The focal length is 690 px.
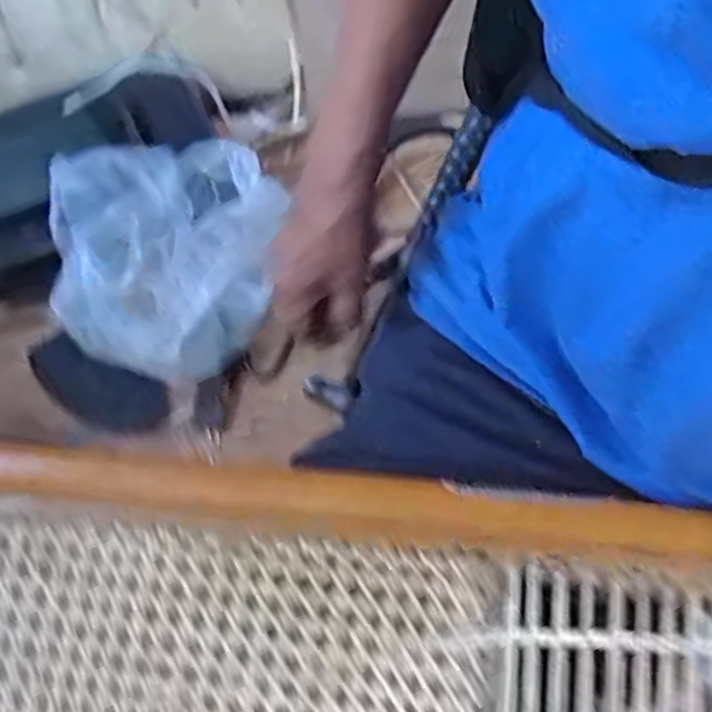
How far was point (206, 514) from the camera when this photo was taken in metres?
0.370

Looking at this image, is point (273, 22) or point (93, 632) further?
point (273, 22)

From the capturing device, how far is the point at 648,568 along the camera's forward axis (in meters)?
0.344

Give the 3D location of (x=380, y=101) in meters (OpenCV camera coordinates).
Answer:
(0.014, -0.143, 0.385)

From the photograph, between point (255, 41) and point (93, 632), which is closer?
point (93, 632)

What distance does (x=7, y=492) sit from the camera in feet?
1.284

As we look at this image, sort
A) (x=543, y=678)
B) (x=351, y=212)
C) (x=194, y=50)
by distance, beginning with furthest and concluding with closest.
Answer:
(x=194, y=50) → (x=351, y=212) → (x=543, y=678)

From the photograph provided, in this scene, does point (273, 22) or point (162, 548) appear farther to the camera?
point (273, 22)

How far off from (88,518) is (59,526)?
17mm

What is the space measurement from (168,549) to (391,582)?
0.121 m

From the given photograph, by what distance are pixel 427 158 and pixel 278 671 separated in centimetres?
44.3

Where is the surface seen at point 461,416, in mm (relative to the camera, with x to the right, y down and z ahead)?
(61, 35, 393)

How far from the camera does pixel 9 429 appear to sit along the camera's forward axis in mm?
510

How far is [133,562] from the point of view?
0.372 metres

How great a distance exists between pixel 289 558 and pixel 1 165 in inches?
16.12

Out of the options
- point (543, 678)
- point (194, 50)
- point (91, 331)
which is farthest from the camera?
point (194, 50)

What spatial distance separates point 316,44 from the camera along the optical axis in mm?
610

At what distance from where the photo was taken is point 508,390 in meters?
0.390

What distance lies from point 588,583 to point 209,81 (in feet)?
1.792

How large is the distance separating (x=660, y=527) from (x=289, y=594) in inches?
7.67

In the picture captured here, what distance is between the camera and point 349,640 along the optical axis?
35.2cm

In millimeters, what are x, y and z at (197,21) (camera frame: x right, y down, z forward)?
(-144, -304, 623)

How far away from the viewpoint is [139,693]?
0.357 m
